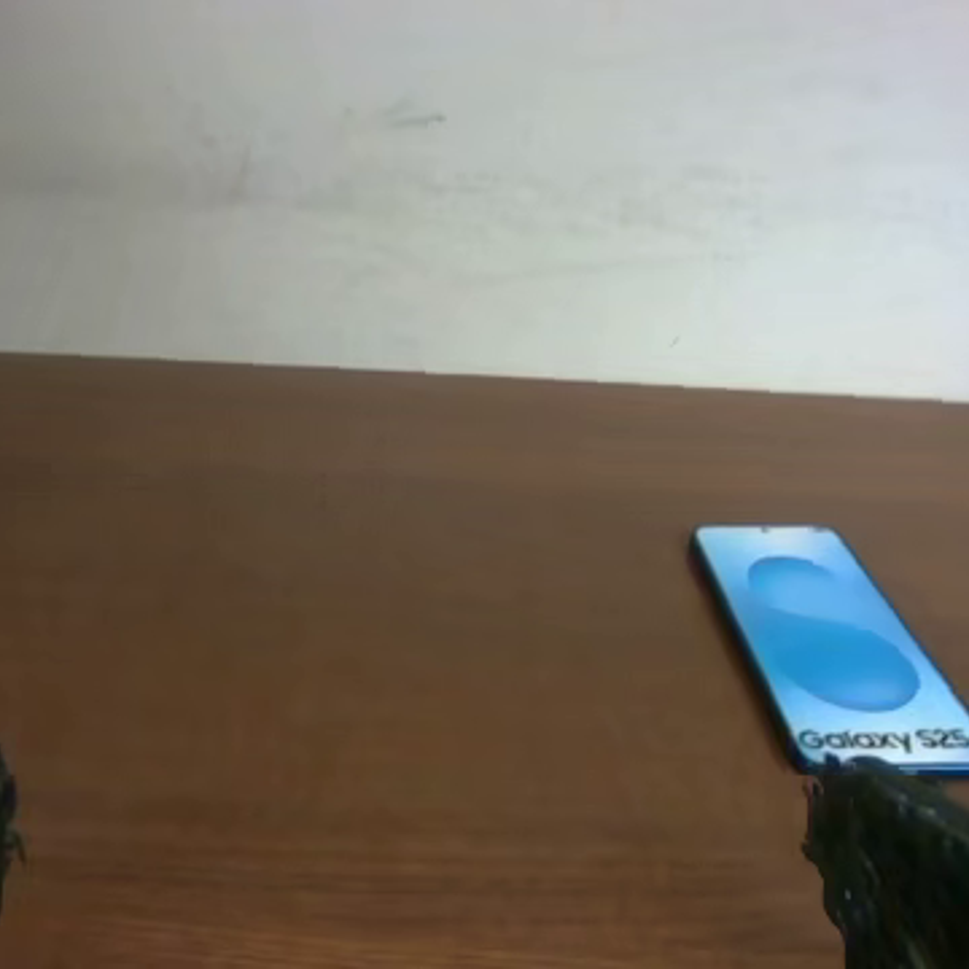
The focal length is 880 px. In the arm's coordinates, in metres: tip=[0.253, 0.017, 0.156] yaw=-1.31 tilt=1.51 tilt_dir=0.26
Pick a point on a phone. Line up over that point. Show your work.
Phone: pixel (843, 647)
Going straight down, the gripper lands: below the image
Gap right in the image ≈ 0.180 m
Gap up in the image ≈ 0.219 m
Image right, in the arm's axes = (cos(yaw), sin(yaw)) = (cos(-1.31), sin(-1.31)) = (0.258, -0.966)
Image up, in the arm's axes = (-sin(yaw), cos(yaw)) = (0.966, 0.258)
Move = gap right × image right + gap up × image up = 0.180 × (0.258, -0.966) + 0.219 × (0.966, 0.258) = (0.258, -0.117) m
Target = tip + move = (0.253, 0.017) + (0.258, -0.117) = (0.511, -0.100) m
Distance to move = √(0.258² + (-0.117)²) = 0.283 m
Lined up to begin with (within 0.02 m)? 0.283 ≥ 0.02, so no
